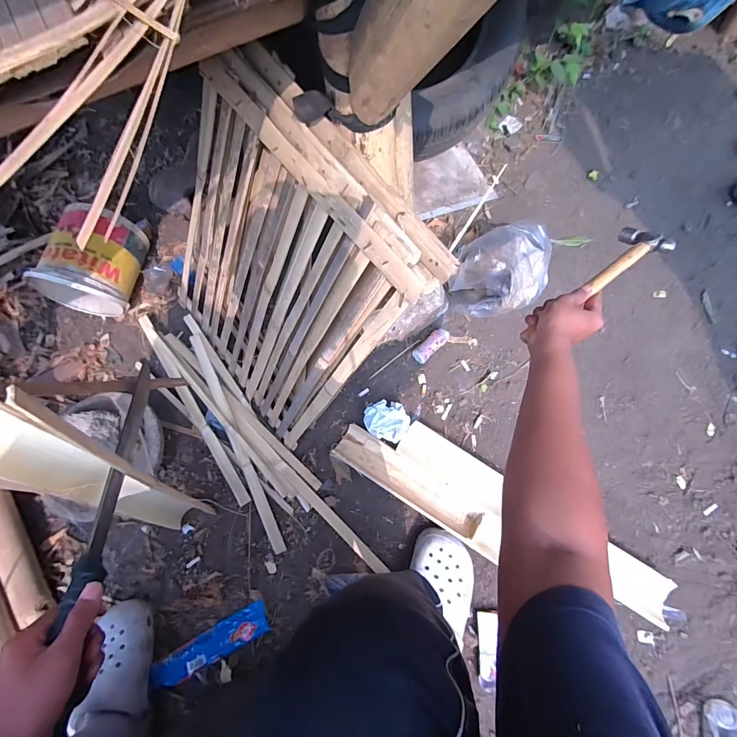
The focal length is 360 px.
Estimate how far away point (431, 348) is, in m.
0.780
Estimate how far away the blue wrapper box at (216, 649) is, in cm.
64.6
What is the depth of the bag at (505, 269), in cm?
77.8
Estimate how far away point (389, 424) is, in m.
0.693
